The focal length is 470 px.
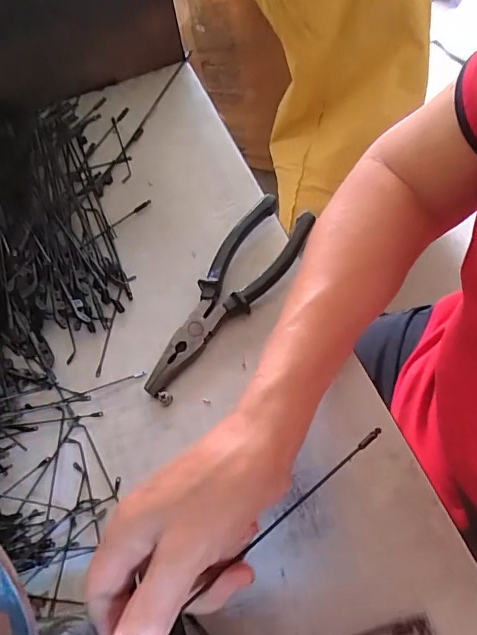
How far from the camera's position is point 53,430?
12.79 inches

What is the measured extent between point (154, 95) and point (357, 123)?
73.5 cm

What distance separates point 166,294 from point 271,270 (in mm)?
86

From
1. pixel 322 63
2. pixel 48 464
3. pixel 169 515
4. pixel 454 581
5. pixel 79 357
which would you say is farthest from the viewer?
pixel 322 63

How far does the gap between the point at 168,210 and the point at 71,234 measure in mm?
84

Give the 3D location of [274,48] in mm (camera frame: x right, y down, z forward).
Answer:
(84, -639, 1132)

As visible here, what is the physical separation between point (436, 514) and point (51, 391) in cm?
26.7

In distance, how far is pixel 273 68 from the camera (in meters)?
1.17

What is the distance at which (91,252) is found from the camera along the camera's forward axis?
386 millimetres

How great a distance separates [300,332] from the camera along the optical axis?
0.26 metres

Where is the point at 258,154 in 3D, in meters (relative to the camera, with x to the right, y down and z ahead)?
(0.058, -0.467, 1.359)

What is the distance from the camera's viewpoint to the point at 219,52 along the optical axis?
3.522 ft

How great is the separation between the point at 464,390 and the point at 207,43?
1.01 m

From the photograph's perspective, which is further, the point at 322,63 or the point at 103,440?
the point at 322,63

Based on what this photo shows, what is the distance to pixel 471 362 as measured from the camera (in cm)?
28.2

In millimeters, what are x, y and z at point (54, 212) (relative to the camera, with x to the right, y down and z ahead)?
(-152, -86, 392)

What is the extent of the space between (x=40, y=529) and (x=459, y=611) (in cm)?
25.2

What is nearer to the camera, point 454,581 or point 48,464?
point 454,581

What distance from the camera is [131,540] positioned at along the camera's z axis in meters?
0.22

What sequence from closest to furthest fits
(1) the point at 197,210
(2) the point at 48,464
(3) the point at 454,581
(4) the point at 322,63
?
(3) the point at 454,581 < (2) the point at 48,464 < (1) the point at 197,210 < (4) the point at 322,63

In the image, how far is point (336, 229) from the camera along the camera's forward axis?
0.30m

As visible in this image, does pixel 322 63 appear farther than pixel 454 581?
Yes

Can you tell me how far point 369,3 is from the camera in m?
0.87
